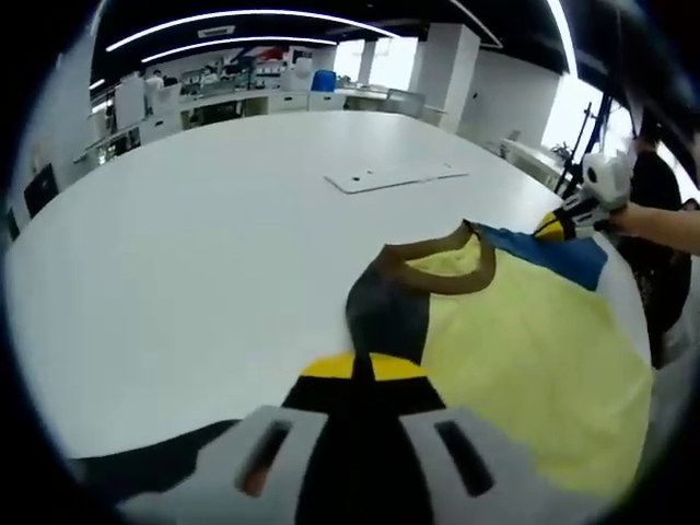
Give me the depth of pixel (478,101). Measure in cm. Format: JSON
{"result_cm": 371.2}
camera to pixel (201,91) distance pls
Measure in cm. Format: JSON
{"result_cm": 224.2}
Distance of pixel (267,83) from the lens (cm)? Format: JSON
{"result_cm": 433.9}
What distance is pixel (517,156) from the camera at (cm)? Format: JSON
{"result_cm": 182.3}
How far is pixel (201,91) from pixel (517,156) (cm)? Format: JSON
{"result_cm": 442.2}
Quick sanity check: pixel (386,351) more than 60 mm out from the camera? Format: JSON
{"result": true}
